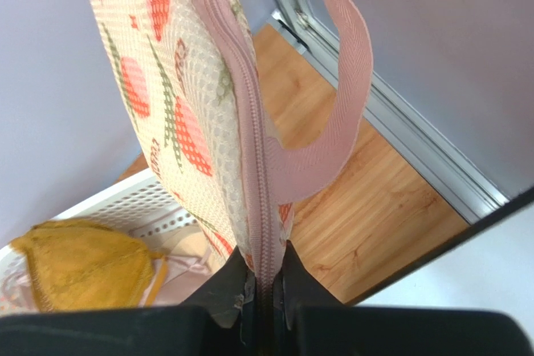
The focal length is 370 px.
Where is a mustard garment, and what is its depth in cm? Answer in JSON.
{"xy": [90, 267], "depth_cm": 37.8}
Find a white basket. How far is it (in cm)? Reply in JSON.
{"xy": [135, 207], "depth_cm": 43.0}
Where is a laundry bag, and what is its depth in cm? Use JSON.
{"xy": [199, 41], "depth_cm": 10.7}
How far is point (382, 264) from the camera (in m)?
0.377
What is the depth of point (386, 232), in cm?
37.9
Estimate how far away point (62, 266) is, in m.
0.380
